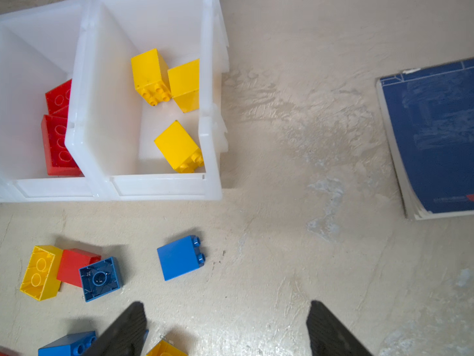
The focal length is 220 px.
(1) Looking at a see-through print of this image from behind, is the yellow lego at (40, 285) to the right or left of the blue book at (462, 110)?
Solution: right
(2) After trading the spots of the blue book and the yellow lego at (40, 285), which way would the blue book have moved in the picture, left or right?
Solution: left
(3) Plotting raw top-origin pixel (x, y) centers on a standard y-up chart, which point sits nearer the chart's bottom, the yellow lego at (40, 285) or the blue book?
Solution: the blue book
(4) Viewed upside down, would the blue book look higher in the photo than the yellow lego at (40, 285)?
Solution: no
